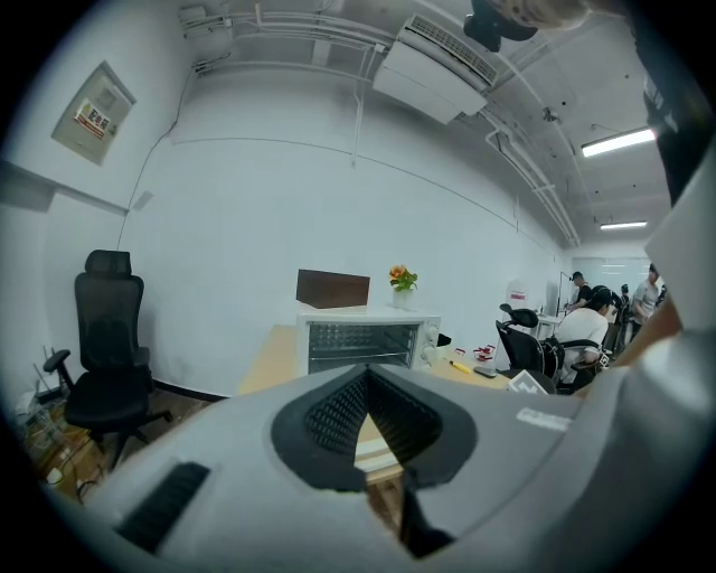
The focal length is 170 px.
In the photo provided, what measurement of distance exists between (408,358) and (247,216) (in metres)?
1.291

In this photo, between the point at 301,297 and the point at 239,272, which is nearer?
the point at 301,297

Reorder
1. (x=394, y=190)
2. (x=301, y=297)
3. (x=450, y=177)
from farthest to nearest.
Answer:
(x=450, y=177) > (x=394, y=190) > (x=301, y=297)

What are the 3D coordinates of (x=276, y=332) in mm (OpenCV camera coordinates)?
(-510, 294, 938)

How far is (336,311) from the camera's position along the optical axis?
429 millimetres

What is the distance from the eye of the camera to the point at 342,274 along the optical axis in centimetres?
48.2

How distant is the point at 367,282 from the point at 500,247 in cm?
223.3

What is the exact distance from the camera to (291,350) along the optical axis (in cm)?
71.9

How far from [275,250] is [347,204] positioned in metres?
0.628

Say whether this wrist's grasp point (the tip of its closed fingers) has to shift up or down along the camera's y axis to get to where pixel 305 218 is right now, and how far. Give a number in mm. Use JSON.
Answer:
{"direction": "up", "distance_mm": 523}

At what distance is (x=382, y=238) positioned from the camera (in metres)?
1.309

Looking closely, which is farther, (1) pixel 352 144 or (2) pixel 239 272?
(1) pixel 352 144

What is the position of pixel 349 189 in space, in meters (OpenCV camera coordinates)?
(-0.092, -0.741, 1.219)

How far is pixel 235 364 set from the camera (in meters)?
1.020

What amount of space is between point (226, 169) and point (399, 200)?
142.3 centimetres

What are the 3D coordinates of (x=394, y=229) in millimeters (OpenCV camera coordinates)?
(271, -447, 1338)

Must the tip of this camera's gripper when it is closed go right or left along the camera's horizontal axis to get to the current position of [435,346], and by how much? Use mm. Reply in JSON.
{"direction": "right", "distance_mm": 235}

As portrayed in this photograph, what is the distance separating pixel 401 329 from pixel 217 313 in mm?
1223

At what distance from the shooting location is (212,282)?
0.955m

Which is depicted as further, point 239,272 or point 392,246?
point 392,246

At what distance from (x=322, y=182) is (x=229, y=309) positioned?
1.145 m

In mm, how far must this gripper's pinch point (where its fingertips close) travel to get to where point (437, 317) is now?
456

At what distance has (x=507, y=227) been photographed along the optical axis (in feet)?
6.146

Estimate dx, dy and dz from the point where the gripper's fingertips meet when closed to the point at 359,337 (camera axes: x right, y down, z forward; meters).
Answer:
(-0.015, 0.168, 0.574)

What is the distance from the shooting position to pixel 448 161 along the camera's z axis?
1516 mm

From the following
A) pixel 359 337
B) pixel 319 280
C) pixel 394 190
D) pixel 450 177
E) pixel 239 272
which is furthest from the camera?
pixel 450 177

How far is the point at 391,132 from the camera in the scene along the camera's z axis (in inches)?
51.43
